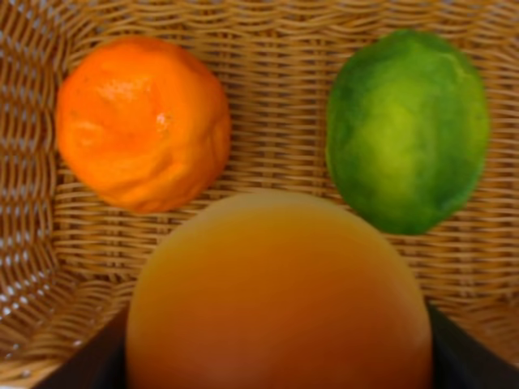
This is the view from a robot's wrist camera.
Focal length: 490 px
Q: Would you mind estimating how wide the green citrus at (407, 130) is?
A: Approx. 64 mm
